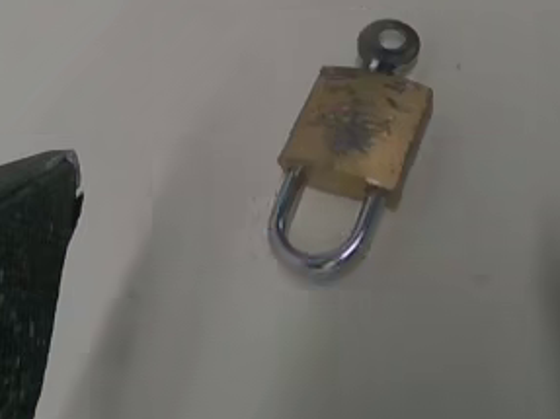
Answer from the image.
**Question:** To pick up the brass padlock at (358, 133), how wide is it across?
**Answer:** 23 millimetres.

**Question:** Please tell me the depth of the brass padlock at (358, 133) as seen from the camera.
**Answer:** 139 millimetres.

